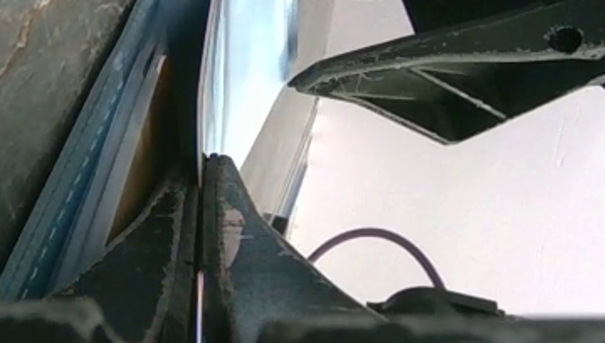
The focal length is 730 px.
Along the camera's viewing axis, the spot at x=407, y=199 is 76.3 centimetres out.
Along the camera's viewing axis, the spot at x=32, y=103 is 9.2 centimetres out.
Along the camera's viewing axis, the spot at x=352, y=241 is 79.3 centimetres out.
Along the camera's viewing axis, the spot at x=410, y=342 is 3.4 centimetres out.
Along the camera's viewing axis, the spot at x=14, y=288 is 9.7 centimetres out.
